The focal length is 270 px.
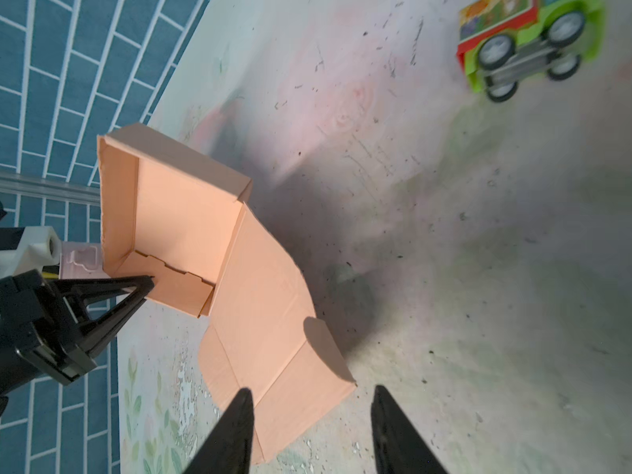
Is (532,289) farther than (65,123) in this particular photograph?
No

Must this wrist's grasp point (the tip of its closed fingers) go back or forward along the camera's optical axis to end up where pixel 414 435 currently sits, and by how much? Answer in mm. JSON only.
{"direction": "back", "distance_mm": 22}

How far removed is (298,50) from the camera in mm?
255

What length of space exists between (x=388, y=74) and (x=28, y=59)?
1.827 feet

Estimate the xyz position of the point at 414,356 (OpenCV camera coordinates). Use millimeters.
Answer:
(59, 68, 162)

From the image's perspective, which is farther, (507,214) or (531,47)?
(507,214)

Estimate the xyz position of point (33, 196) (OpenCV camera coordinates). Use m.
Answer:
(-0.667, -0.090, 0.614)

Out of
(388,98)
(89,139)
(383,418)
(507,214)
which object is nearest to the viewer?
(383,418)

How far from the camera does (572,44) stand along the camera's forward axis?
112 mm

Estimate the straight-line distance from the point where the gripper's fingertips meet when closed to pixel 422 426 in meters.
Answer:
0.104

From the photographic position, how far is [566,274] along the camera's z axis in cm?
12.3

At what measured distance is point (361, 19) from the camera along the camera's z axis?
0.211m

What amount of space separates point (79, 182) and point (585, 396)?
0.924 m

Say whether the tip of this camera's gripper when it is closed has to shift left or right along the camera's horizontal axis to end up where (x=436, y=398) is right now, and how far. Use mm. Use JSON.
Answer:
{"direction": "right", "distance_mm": 72}

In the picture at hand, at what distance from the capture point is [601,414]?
0.111 m

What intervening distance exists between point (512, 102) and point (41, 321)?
0.352m

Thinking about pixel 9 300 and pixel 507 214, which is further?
pixel 9 300

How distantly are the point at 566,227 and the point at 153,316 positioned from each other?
0.528 metres

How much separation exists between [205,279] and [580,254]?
1.019ft

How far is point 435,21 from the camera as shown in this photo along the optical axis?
17.3 cm

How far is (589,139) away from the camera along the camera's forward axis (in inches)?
4.85

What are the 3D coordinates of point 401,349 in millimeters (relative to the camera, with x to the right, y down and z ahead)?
(53, 66, 167)

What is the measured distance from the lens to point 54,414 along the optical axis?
50.8 cm

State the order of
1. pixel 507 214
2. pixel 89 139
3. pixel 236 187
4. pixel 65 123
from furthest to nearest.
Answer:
1. pixel 89 139
2. pixel 65 123
3. pixel 236 187
4. pixel 507 214

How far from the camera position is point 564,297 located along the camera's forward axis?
0.122m

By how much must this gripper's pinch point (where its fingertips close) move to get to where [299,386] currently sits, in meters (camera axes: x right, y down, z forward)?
(-0.006, 0.028, 0.061)

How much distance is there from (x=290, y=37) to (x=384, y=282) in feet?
0.776
